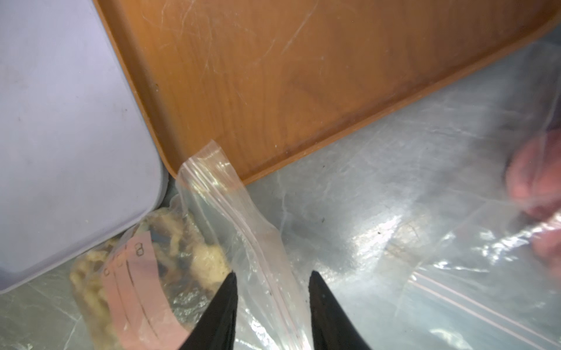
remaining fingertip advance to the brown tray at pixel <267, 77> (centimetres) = 6.5
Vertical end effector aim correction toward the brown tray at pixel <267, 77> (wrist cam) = up
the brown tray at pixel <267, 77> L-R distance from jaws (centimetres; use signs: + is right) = -0.4
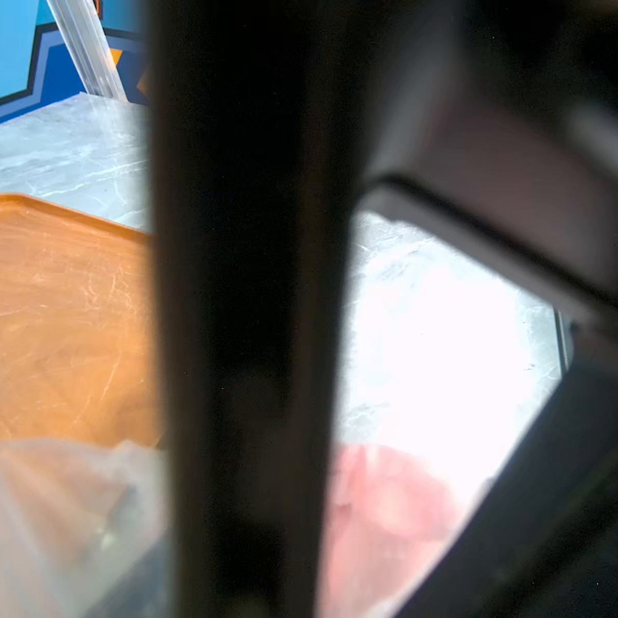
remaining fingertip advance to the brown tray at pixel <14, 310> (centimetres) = 16.6
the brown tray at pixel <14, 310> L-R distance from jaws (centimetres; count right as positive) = -25.4
